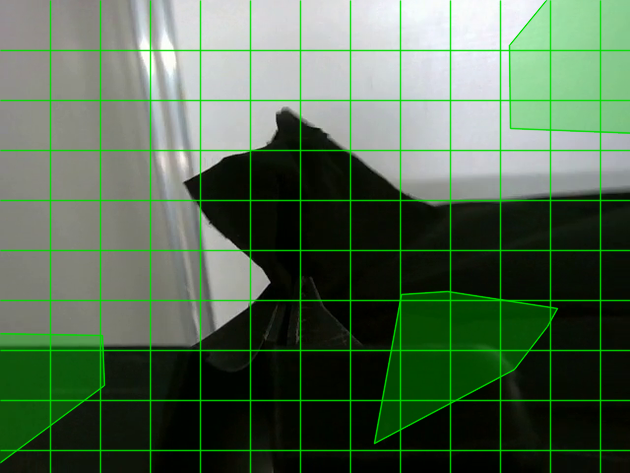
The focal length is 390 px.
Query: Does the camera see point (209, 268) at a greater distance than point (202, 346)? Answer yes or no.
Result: Yes
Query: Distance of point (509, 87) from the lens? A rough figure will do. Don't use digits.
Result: Two hundred fifty-one millimetres
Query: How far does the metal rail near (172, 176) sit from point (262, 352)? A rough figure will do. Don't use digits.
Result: Two hundred ninety-one millimetres
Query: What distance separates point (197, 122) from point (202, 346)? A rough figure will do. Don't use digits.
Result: Two hundred sixty-six millimetres
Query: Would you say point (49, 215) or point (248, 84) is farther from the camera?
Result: Point (49, 215)
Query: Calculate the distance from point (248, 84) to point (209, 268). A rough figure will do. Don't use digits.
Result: One hundred sixty-two millimetres
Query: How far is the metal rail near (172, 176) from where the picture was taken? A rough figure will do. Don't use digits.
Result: Three hundred thirty-five millimetres
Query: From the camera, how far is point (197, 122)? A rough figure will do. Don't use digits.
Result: Three hundred ten millimetres
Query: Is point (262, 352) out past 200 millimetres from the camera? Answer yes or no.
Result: No
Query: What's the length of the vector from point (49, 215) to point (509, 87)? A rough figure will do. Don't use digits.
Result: Three hundred ninety-nine millimetres
